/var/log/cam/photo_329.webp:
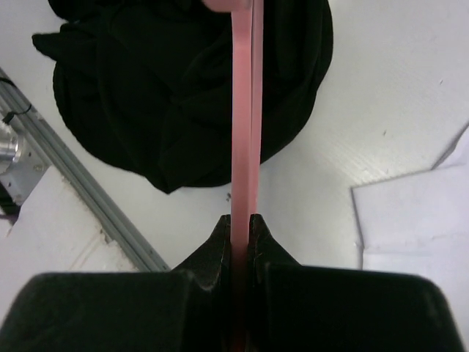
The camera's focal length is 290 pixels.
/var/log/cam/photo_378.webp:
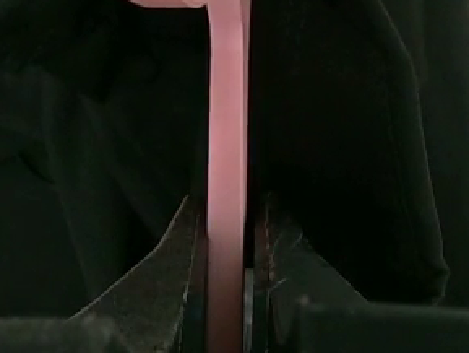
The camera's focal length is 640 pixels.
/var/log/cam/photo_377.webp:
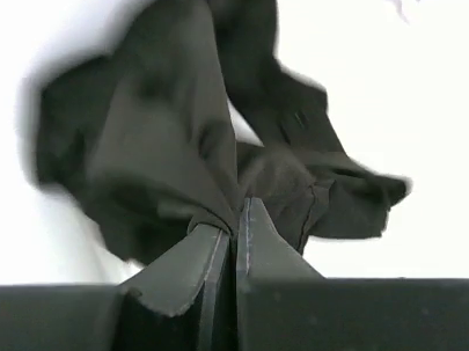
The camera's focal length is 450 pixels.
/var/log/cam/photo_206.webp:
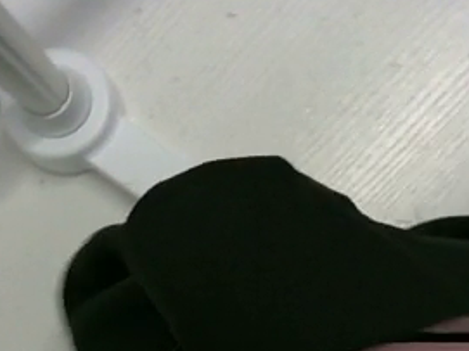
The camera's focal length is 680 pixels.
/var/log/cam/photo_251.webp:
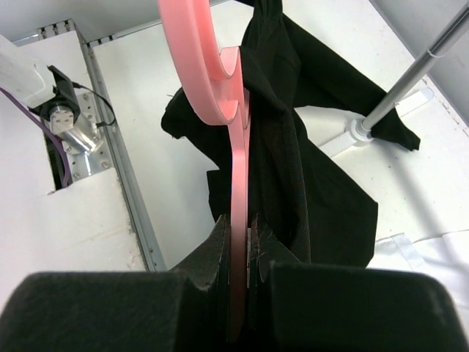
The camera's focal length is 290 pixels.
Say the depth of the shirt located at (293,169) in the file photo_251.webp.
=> 16.5 centimeters.
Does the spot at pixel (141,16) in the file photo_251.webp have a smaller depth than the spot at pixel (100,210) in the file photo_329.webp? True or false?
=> False.
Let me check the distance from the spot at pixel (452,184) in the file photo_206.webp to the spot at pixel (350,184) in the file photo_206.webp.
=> 5.3 centimeters.
